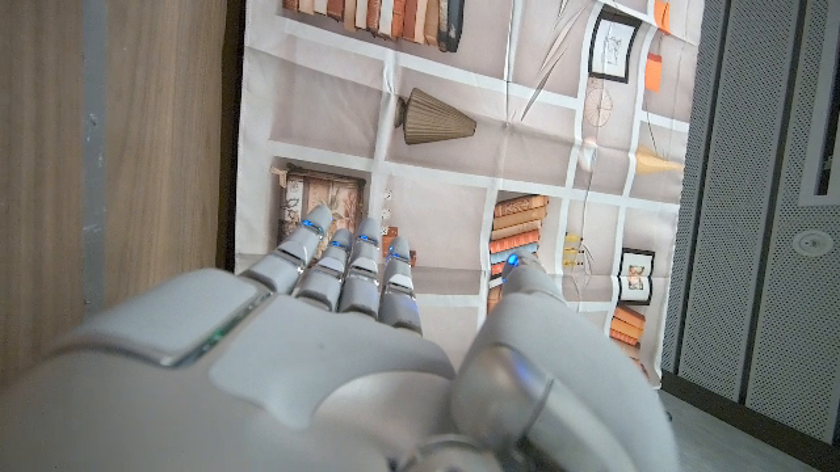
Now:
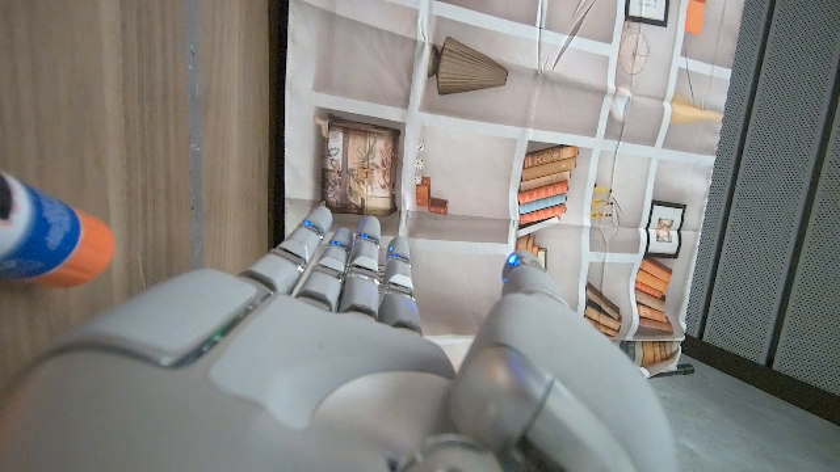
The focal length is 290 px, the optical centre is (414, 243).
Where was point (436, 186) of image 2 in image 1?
[403, 237]
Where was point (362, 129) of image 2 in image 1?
[325, 178]
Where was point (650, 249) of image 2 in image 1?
[622, 297]
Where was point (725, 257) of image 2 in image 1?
[694, 292]
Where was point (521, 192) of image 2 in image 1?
[492, 241]
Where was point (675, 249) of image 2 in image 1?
[647, 296]
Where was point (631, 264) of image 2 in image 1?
[605, 312]
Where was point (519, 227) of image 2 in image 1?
[490, 277]
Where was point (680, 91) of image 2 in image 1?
[643, 143]
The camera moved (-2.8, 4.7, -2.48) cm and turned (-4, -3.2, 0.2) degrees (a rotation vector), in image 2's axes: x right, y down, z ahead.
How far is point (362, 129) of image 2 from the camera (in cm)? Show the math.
In image 1: (325, 178)
Lens distortion: small, but non-square pixels can throw off triangulation
Depth: about 45.0 cm
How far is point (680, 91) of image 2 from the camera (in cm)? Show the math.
In image 1: (643, 143)
Lens distortion: small, but non-square pixels can throw off triangulation
Depth: about 55.9 cm
